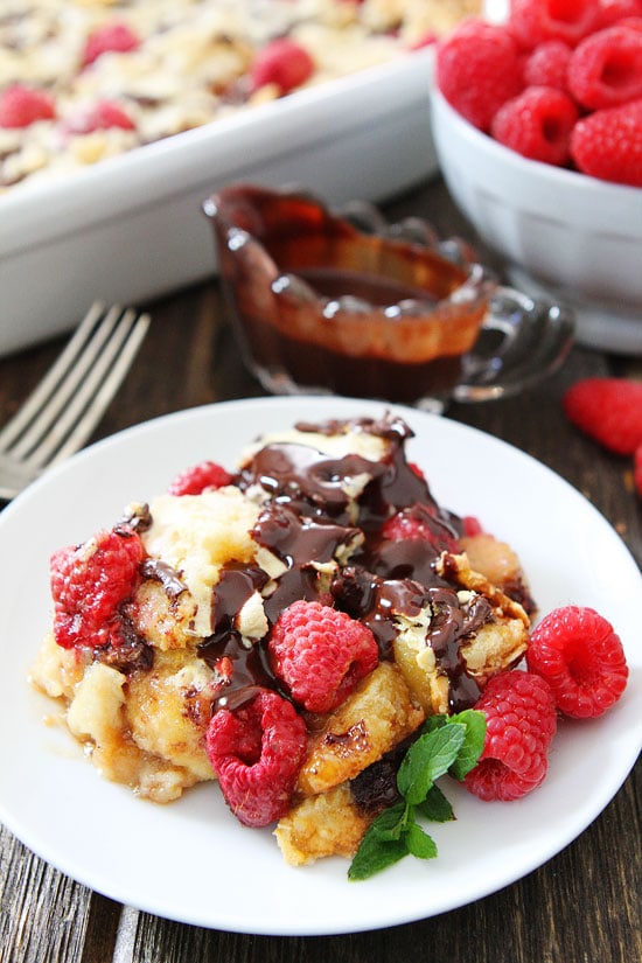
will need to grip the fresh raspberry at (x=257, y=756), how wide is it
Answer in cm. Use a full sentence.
Width-wise, the fresh raspberry at (x=257, y=756) comes in at 2.2 centimeters.

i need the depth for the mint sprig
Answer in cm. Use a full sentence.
The mint sprig sits 38.7 centimeters from the camera.

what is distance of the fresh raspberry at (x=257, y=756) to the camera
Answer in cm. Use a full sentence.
Seen from the camera, the fresh raspberry at (x=257, y=756) lies at a depth of 39.1 centimeters.

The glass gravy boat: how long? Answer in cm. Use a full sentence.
In the real world, the longest dimension of the glass gravy boat is about 11.8 centimeters.

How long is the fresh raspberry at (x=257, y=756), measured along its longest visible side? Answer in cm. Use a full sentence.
The estimated length of the fresh raspberry at (x=257, y=756) is 3.1 centimeters.

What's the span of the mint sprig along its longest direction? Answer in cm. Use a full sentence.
The longest side of the mint sprig is approximately 4.5 centimeters.

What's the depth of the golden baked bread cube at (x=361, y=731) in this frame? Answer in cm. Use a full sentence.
The golden baked bread cube at (x=361, y=731) sits 39.0 centimeters from the camera.

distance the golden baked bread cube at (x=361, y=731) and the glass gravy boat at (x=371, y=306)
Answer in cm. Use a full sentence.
The direct distance between the golden baked bread cube at (x=361, y=731) and the glass gravy boat at (x=371, y=306) works out to 18.6 centimeters.

